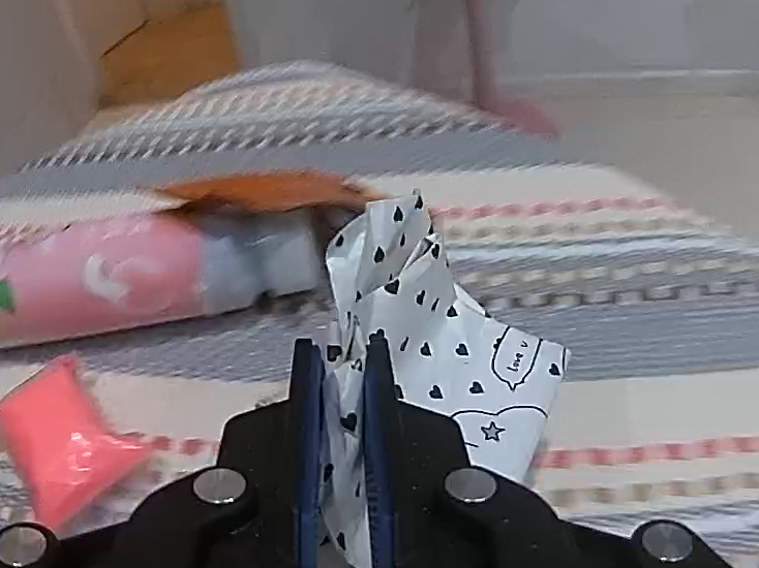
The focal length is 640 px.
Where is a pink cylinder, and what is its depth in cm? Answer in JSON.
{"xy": [97, 283], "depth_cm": 23.6}
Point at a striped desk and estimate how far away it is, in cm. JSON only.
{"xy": [656, 262], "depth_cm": 24.0}
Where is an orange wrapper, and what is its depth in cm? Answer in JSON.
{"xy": [263, 192], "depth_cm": 23.6}
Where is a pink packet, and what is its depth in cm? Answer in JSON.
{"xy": [61, 448], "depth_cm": 19.7}
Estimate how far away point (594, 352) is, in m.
0.216
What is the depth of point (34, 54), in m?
2.015
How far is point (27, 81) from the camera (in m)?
1.978
